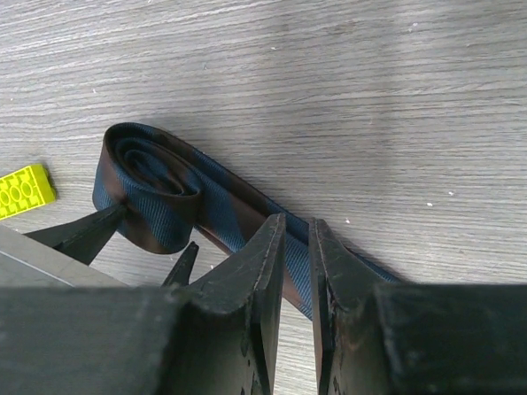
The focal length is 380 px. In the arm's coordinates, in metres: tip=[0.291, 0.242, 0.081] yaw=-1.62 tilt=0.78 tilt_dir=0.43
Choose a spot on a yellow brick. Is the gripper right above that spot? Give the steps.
Yellow brick: at (19, 191)
Going straight down, the gripper lands at: (347, 191)
Error right in the image ≈ -0.265 m
Error up in the image ≈ -0.022 m
Image right, in the arm's axes = (cos(yaw), sin(yaw)) = (cos(-1.62), sin(-1.62)) = (-0.049, -0.999)
Image up, in the arm's axes = (-sin(yaw), cos(yaw)) = (0.999, -0.049)
Move = error right × image right + error up × image up = -0.265 × (-0.049, -0.999) + (-0.022) × (0.999, -0.049) = (-0.009, 0.266) m
New position = tip + move = (0.291, 0.242) + (-0.009, 0.266) = (0.282, 0.508) m
Distance to move = √((-0.009)² + 0.266²) = 0.266 m
Lined up (within 0.02 m)? 0.266 ≥ 0.02, so no
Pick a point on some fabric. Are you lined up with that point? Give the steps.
Fabric: at (182, 195)
Going straight down, the gripper lands at: (347, 191)
Error right in the image ≈ -0.093 m
Error up in the image ≈ -0.006 m
Image right, in the arm's axes = (cos(yaw), sin(yaw)) = (cos(-1.62), sin(-1.62)) = (-0.049, -0.999)
Image up, in the arm's axes = (-sin(yaw), cos(yaw)) = (0.999, -0.049)
Move = error right × image right + error up × image up = -0.093 × (-0.049, -0.999) + (-0.006) × (0.999, -0.049) = (-0.001, 0.093) m
New position = tip + move = (0.291, 0.242) + (-0.001, 0.093) = (0.290, 0.335) m
Distance to move = √((-0.001)² + 0.093²) = 0.093 m
Lined up (within 0.02 m)? 0.093 ≥ 0.02, so no
